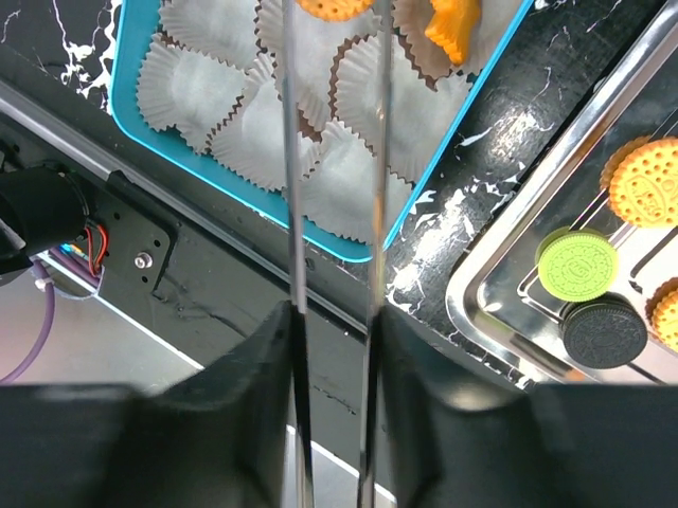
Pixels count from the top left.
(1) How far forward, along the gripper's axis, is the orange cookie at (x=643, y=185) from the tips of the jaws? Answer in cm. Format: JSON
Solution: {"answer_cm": 8.8}
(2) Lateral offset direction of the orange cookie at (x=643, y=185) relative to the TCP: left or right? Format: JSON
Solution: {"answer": "right"}
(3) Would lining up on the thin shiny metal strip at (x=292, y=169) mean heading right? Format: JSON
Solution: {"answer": false}
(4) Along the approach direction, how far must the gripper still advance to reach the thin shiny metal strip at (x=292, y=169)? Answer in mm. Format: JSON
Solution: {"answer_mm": 123}
